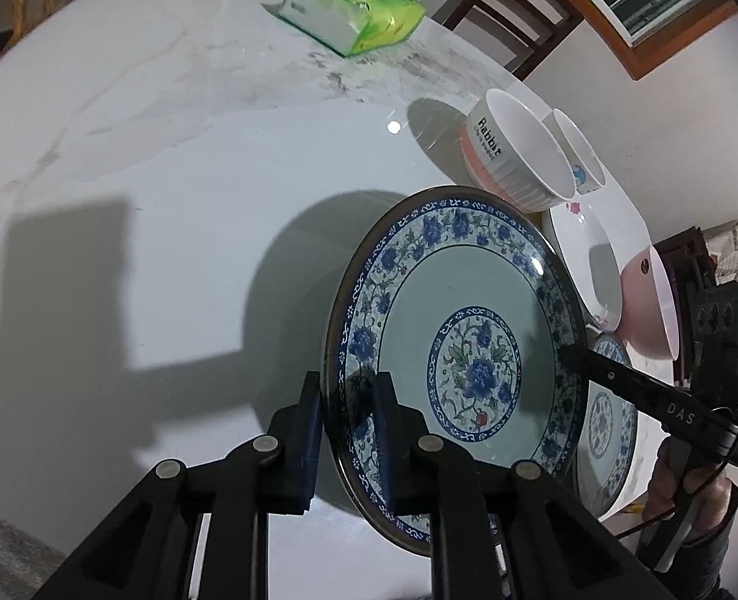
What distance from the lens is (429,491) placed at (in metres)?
0.07

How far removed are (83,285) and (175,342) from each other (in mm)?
58

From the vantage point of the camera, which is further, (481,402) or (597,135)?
(597,135)

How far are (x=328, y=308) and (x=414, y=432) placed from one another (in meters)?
0.09

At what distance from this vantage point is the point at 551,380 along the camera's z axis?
0.632 ft

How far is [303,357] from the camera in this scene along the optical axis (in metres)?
0.15

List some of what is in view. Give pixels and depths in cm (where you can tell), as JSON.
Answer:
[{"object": "ribbed white rabbit bowl", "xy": [514, 153], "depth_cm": 19.2}, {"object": "green tissue pack", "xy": [352, 11]}, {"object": "marble table", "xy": [142, 195], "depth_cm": 13.4}, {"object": "pink bowl", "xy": [650, 305]}, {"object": "blue-and-white floral plate", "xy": [461, 357], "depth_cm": 16.6}]

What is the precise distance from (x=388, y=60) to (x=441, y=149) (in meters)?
0.13

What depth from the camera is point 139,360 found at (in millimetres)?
117

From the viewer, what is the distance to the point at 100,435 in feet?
0.32

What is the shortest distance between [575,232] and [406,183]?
25.1cm

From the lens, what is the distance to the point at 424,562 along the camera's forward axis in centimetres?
14.8

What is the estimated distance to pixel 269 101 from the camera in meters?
0.19

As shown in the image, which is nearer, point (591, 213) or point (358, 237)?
point (358, 237)

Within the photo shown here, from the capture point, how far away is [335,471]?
0.14 meters

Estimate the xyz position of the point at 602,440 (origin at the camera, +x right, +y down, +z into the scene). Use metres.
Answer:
(0.257, 0.152, 0.259)

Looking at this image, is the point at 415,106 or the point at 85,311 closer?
the point at 85,311

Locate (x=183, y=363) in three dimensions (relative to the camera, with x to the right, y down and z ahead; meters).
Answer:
(-0.083, 0.029, 0.126)
